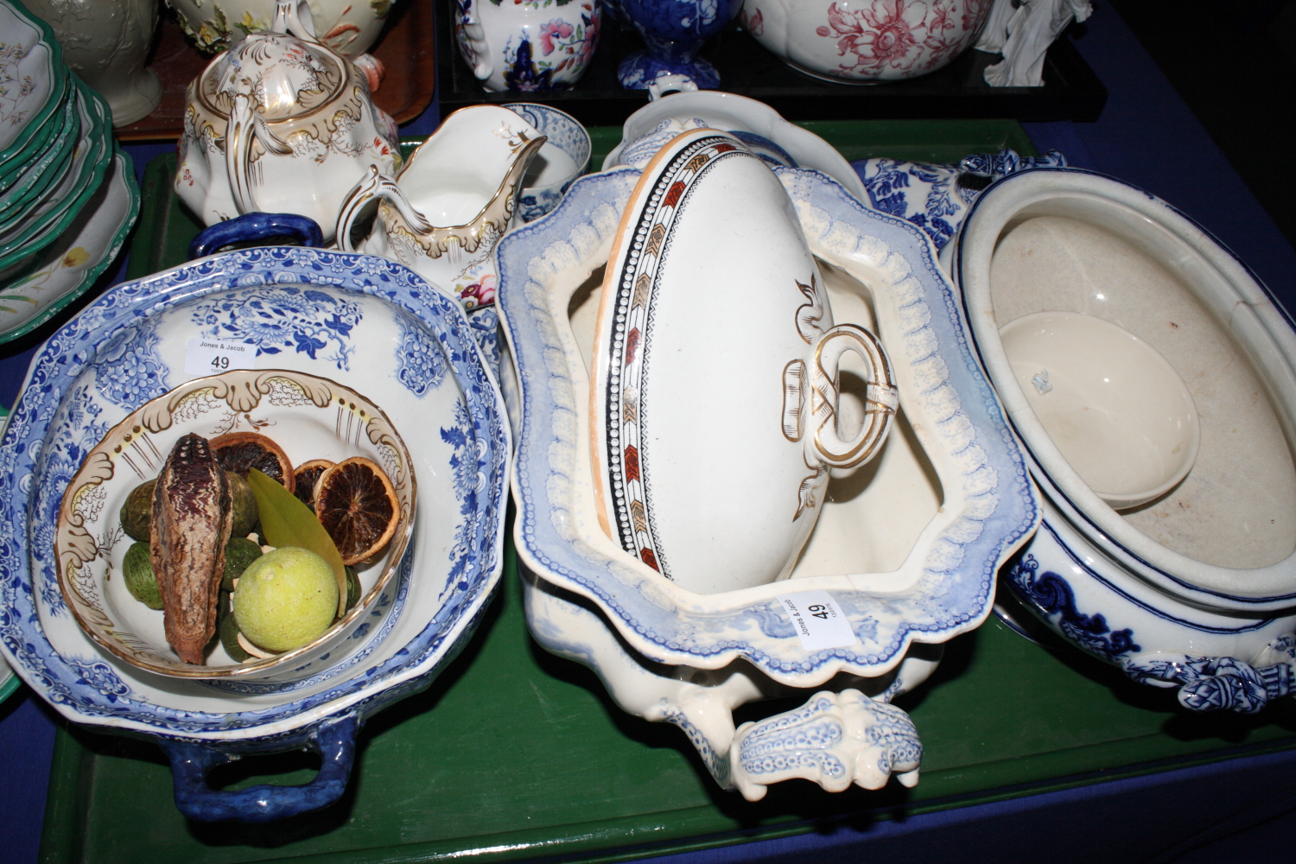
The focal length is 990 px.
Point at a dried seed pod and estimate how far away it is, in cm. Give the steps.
Position in the image: (191, 543)
Edge pixels: (188, 662), (191, 434)
Apparent size = √((191 - 188)² + (662 - 434)²) = 228 px
Actual size ≈ 10.9 cm
Distance = focal length × actual size / apparent size = 990 × 10.9 / 228 = 47.3 cm
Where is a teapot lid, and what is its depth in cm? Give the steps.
Position in the image: (274, 77)
Edge pixels: (200, 80), (346, 72)
Apparent size = √((346 - 200)² + (80 - 72)²) = 146 px
Actual size ≈ 9.2 cm
Distance = focal length × actual size / apparent size = 990 × 9.2 / 146 = 62.4 cm
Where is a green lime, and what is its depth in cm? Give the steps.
Position in the image: (285, 599)
Edge pixels: (248, 638), (324, 560)
Apparent size = √((324 - 248)² + (638 - 560)²) = 109 px
Actual size ≈ 5.3 cm
Distance = focal length × actual size / apparent size = 990 × 5.3 / 109 = 48.1 cm
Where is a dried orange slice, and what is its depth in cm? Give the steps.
Position in the image: (357, 506)
Edge pixels: (349, 459), (365, 558)
Apparent size = √((365 - 349)² + (558 - 459)²) = 100 px
Actual size ≈ 5.5 cm
Distance = focal length × actual size / apparent size = 990 × 5.5 / 100 = 54.5 cm
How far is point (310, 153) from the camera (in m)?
0.63
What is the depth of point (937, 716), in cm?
60.9
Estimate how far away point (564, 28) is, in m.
0.76
